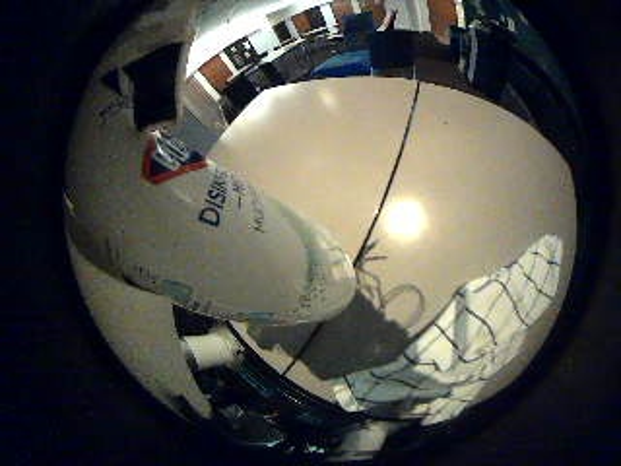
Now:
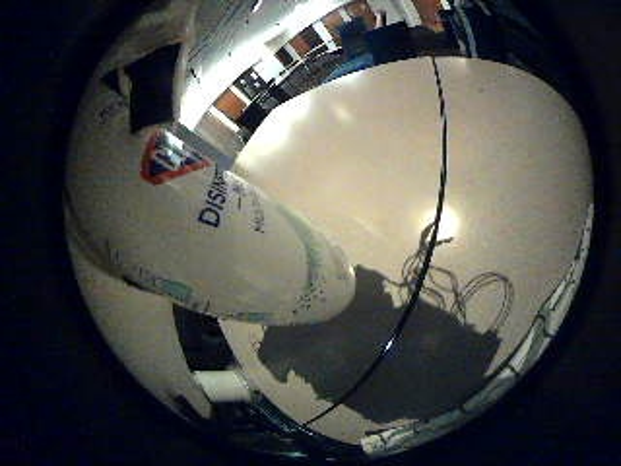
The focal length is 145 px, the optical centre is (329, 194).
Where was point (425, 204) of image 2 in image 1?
[372, 200]
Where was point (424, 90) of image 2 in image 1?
[399, 110]
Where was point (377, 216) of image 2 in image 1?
[340, 203]
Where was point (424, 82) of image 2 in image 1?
[402, 103]
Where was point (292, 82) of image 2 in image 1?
[285, 60]
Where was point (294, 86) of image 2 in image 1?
[286, 64]
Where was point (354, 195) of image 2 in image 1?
[326, 186]
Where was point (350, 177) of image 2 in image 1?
[326, 173]
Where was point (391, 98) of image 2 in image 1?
[370, 112]
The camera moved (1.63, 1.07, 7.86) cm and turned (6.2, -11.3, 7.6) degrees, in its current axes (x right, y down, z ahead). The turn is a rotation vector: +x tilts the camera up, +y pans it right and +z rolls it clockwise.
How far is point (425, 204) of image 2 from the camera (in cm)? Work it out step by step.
Match in image 1: (372, 200)
Lens distortion: too large to triangulate
Depth ≈ 13.6 cm
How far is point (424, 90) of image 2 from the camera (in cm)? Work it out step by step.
Match in image 1: (399, 110)
Lens distortion: too large to triangulate
Depth ≈ 21.6 cm
